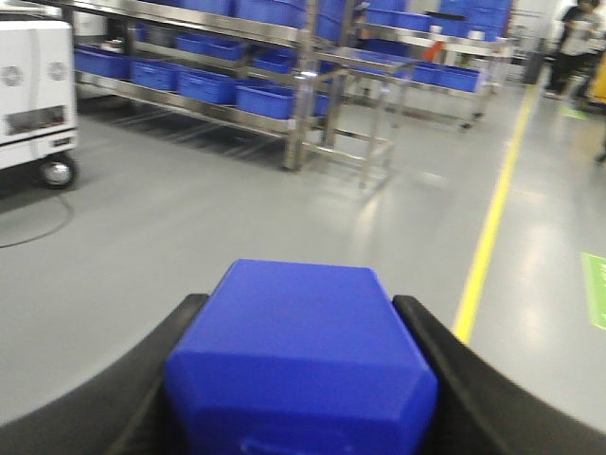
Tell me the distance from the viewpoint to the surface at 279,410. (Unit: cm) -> I'd say 7.7 centimetres.
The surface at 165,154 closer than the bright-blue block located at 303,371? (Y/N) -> N
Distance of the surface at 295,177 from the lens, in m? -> About 3.031 metres.
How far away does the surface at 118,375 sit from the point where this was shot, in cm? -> 8.4 centimetres from the camera.
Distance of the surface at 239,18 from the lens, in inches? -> Maybe 114.3 inches.
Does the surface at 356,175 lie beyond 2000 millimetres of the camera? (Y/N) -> Y
